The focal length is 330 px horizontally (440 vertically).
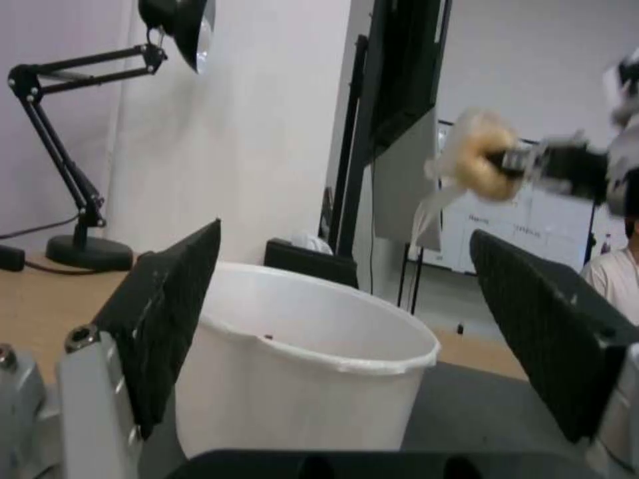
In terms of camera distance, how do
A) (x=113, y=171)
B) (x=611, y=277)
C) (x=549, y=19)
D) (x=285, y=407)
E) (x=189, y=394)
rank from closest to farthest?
(x=285, y=407), (x=189, y=394), (x=113, y=171), (x=611, y=277), (x=549, y=19)

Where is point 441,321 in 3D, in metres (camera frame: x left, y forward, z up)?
(-1.177, 3.090, -0.593)

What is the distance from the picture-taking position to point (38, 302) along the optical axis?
42.5cm

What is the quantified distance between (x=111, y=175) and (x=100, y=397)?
2.940ft

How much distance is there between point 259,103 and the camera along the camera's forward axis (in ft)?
2.687

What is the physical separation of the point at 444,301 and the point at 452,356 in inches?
104.03

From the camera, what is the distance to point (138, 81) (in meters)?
0.807

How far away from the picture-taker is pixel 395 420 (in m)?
0.221

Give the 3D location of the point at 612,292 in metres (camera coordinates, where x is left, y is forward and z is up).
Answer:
(-1.592, 1.735, -0.218)

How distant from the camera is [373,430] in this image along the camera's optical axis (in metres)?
0.208

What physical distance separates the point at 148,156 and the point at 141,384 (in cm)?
85.1

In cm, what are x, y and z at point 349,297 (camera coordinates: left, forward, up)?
(-3.6, 38.5, -5.2)

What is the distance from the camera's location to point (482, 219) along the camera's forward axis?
112.25 inches

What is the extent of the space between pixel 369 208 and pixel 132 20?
2.384 meters

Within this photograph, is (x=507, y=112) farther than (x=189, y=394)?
Yes

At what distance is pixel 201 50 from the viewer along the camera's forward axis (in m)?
0.677

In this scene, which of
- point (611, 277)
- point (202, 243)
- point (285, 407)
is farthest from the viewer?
point (611, 277)

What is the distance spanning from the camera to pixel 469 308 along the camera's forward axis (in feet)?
10.112

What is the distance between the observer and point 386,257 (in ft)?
9.810

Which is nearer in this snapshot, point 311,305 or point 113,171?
point 311,305

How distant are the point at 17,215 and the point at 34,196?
0.052 metres

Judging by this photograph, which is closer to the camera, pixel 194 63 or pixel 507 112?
pixel 194 63

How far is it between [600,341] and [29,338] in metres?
0.463
